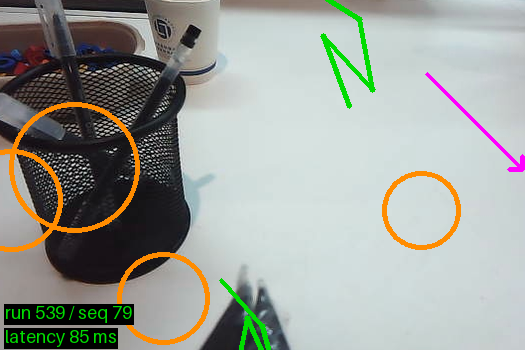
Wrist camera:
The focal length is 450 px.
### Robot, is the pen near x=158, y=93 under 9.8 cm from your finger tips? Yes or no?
No

